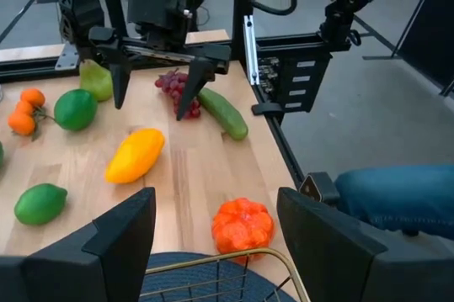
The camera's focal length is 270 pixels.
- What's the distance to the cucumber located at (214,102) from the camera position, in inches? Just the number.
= 20.1
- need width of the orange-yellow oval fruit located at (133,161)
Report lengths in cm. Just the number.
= 5.6
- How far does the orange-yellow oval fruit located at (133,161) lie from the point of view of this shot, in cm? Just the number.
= 40.3
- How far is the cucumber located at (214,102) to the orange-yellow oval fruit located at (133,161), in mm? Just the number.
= 198
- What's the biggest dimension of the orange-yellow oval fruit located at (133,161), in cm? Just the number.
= 10.0
